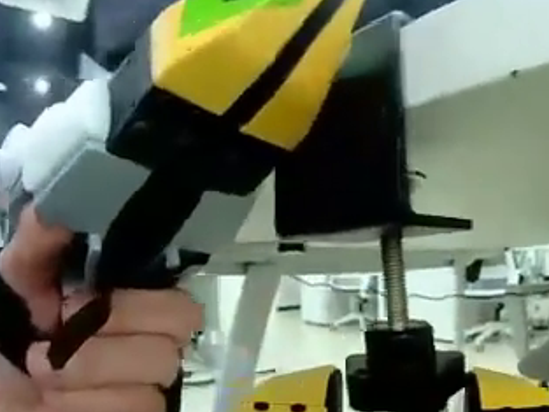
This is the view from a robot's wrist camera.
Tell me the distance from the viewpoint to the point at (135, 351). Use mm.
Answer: 120 mm
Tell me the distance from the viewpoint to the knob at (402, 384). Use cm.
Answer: 8.6 cm
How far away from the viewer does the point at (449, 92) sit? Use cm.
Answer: 7.0 cm
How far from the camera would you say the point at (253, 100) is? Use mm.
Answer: 88 mm
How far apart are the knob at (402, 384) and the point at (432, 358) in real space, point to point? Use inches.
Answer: 0.4 in
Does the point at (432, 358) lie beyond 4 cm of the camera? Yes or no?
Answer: Yes
